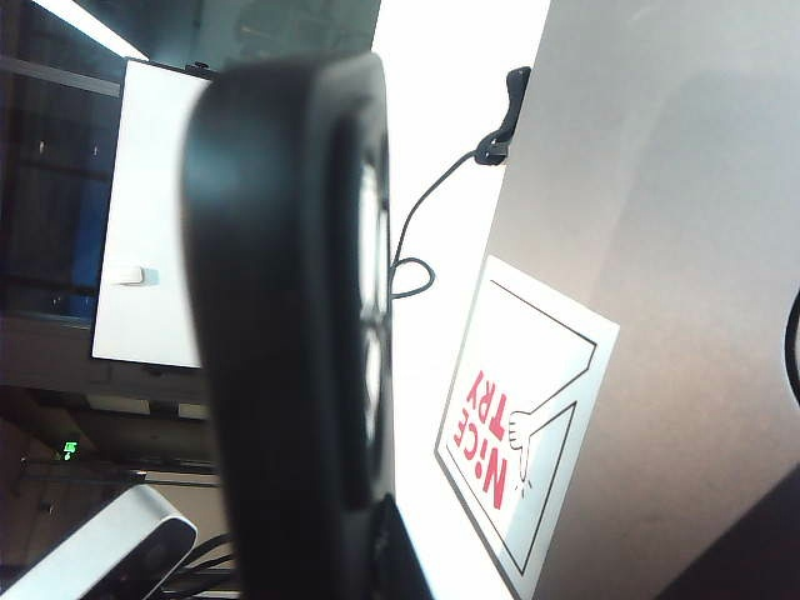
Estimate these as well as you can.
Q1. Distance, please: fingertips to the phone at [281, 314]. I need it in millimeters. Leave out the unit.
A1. 51

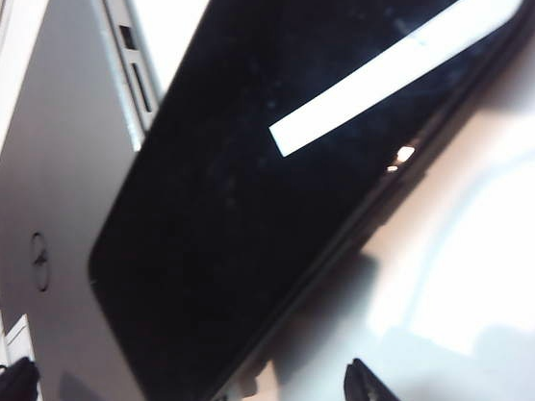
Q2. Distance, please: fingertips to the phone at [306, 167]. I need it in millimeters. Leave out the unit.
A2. 52

